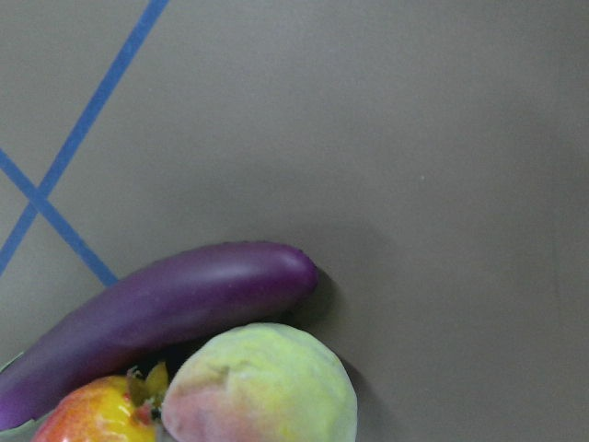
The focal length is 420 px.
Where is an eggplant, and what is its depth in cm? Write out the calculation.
Pixel: (205, 290)
Opposite edges: (127, 277), (158, 349)
Span in pixels = √((158 - 127)² + (349 - 277)²) = 78 px
Real span ≈ 3.8 cm
Distance = focal length × real span / span in pixels = 420 × 3.8 / 78 = 20.5 cm
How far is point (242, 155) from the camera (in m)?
0.21
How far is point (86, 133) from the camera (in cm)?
24.7
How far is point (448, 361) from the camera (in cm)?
18.8
